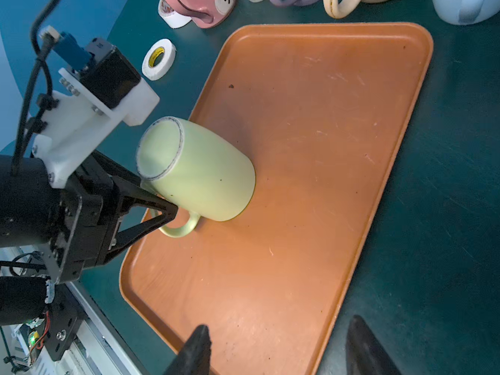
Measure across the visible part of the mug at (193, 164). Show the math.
Actual size ≈ 10.5 cm
Edge pixels: (176, 117), (213, 219)
Apparent size = √((213 - 176)² + (219 - 117)²) = 109 px
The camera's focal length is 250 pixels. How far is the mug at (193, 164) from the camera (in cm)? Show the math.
Depth = focal length · actual size / apparent size = 250 · 10.5 / 109 = 24.1 cm
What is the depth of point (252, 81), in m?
0.339
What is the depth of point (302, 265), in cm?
24.3
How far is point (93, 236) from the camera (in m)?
0.181
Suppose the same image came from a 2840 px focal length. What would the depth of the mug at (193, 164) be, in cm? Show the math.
Depth = focal length · actual size / apparent size = 2840 · 10.5 / 109 = 273.6 cm
